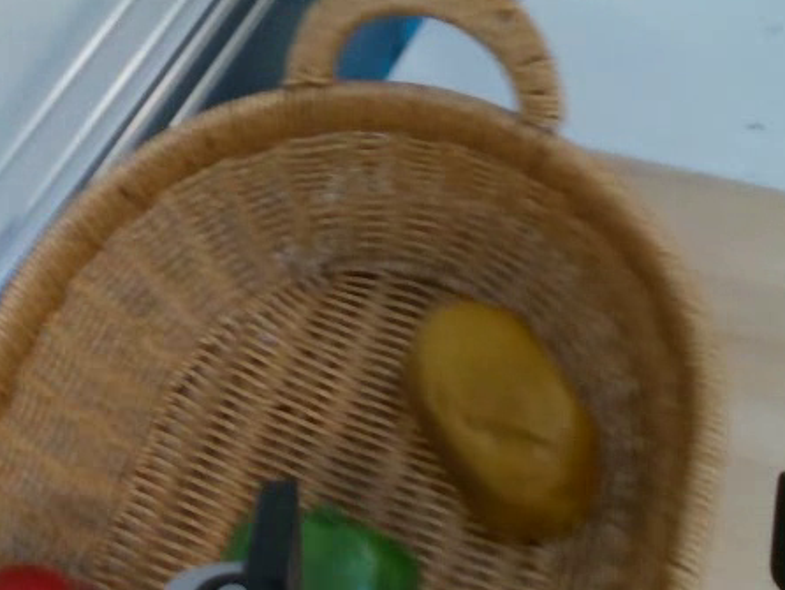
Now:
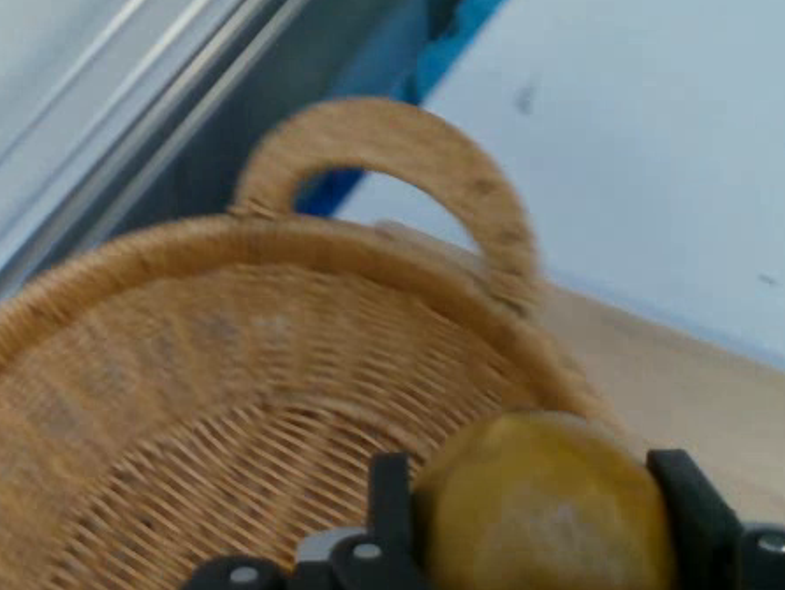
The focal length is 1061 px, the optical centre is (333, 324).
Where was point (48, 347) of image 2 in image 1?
[132, 230]
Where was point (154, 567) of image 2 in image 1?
[248, 421]
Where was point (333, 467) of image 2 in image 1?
[399, 316]
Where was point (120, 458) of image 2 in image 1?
[204, 333]
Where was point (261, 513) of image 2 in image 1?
[339, 364]
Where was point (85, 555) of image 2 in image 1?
[185, 418]
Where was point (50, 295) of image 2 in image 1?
[134, 174]
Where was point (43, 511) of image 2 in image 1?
[142, 384]
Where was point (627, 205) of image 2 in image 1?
[622, 75]
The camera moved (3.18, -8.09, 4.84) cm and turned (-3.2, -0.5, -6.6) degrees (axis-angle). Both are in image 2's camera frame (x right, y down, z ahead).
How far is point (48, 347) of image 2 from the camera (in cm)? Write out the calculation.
Same point in image 1: (132, 230)
Lens distortion: small
With the camera's turn undone = (132, 230) rotated by (3.2, 0.5, 6.6) degrees = (156, 148)
Parallax in y = 148 - 347 = -199 px
Pixels from centre = 148 - 324 = -176 px
Depth = (focal length * move down - pixels from centre * move ahead) / parallax = (1061 * (-8.09) - (-176) * 4.84) / (-199) = (-8583.49 - (-851.84)) / (-199) = -7731.65 / (-199) = 38.9 cm
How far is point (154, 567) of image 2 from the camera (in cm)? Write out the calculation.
Same point in image 1: (248, 421)
Lens distortion: small
With the camera's turn undone = (248, 421) rotated by (3.2, 0.5, 6.6) degrees = (250, 352)
Parallax in y = 352 - 567 = -215 px
Pixels from centre = 352 - 324 = 28 px
Depth = (focal length * move down - pixels from centre * move ahead) / parallax = (1061 * (-8.09) - 28 * 4.84) / (-215) = (-8583.49 - 135.52) / (-215) = -8719.01 / (-215) = 40.6 cm
